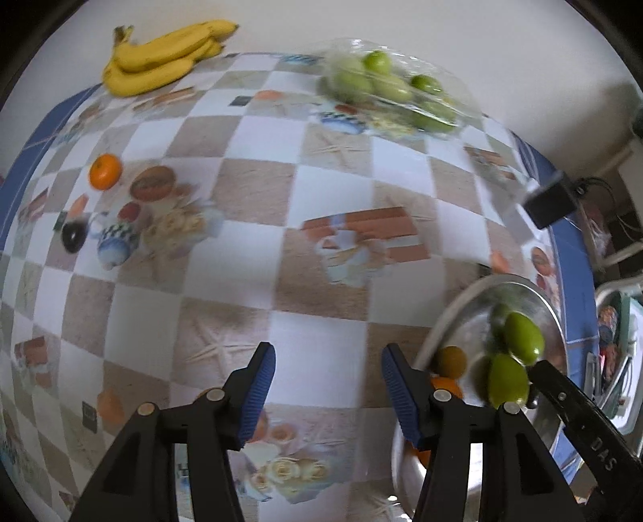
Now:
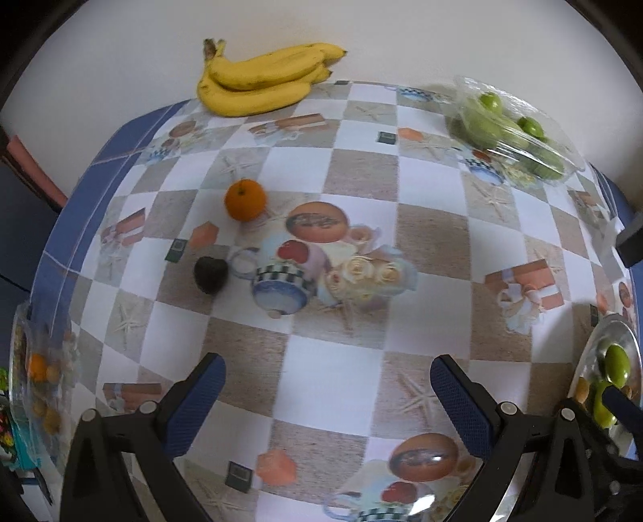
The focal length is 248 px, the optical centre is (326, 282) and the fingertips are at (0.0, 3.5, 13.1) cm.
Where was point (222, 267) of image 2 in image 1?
[78, 229]
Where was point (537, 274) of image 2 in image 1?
[386, 222]
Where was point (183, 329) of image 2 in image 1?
[57, 287]
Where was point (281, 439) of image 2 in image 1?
[110, 380]
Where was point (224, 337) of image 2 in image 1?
[79, 289]
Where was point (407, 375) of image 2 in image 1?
[202, 321]
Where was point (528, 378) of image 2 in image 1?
[362, 340]
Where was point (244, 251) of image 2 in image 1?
[98, 216]
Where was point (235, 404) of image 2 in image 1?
[83, 348]
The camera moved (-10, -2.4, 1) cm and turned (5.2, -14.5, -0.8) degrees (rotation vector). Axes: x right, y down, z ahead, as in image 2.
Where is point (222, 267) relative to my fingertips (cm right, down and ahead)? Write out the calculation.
Match in image 1: (78, 229)
Lens distortion: too large to triangulate
Depth by eye ≈ 17.4 cm
Right of the camera ≈ -7.8 cm
Down from the camera ≈ -1.2 cm
From the fingertips = (right, down, depth) - fingertips = (-7.8, -1.2, 17.4) - (0.0, 3.5, 13.1) = (-7.8, -4.7, 4.3) cm
Between the fingers? no
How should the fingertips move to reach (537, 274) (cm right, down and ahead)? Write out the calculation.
Match in image 1: (386, 222)
Lens distortion: too large to triangulate
Depth by eye ≈ 16.9 cm
Right of the camera ≈ 19.9 cm
Down from the camera ≈ -0.7 cm
From the fingertips = (right, down, depth) - fingertips = (19.9, -0.7, 16.9) - (0.0, 3.5, 13.1) = (19.9, -4.2, 3.8) cm
Between the fingers? no
